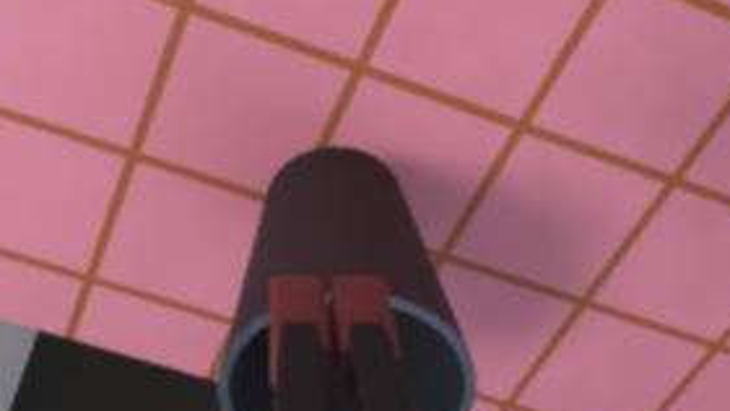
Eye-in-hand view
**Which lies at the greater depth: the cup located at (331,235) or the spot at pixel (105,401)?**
The spot at pixel (105,401) is the farther one.

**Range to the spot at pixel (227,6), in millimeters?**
Around 262 mm.

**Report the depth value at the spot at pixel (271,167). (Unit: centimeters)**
I'd estimate 29.7 cm.

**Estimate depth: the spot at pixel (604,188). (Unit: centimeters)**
31.1 cm, roughly.

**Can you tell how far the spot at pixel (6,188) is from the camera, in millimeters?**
295 mm or so.

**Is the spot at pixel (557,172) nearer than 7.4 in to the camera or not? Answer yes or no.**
no

